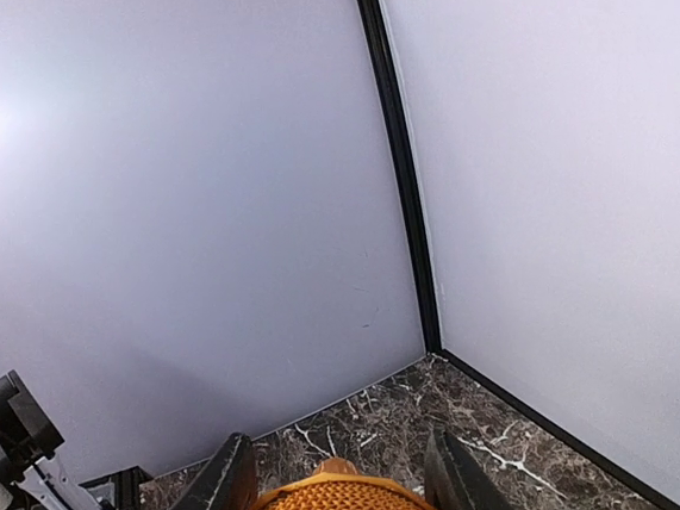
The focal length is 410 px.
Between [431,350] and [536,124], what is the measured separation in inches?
23.88

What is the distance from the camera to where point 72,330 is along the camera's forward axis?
0.609 m

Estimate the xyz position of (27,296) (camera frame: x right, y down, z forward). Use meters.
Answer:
(-0.538, 0.074, 0.561)

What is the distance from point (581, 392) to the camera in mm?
547

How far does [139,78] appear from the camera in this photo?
56.2 centimetres

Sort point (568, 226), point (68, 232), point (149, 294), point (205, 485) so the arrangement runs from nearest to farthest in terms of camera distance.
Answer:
point (205, 485), point (568, 226), point (68, 232), point (149, 294)

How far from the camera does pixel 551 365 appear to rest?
0.599 m

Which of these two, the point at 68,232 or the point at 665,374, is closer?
the point at 665,374

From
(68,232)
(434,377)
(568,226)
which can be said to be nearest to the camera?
(568,226)

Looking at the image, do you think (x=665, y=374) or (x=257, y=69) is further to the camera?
(x=257, y=69)

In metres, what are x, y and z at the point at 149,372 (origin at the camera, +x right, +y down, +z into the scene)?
(-0.356, 0.221, 0.687)

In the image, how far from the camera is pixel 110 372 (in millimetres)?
654

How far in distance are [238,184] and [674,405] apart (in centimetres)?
75.0

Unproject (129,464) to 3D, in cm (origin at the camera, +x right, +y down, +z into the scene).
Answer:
(-44.4, 44.4, 70.8)

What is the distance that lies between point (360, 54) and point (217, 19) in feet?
0.897

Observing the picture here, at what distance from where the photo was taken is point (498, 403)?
2.286 feet

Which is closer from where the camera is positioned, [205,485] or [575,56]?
[205,485]

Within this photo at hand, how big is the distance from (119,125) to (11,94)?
0.674 feet

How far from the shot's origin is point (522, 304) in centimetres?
63.0

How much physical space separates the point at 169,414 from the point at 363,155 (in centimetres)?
63.6

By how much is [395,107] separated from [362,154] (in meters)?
0.111

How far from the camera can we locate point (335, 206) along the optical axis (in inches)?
30.07

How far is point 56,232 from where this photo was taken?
0.564 m
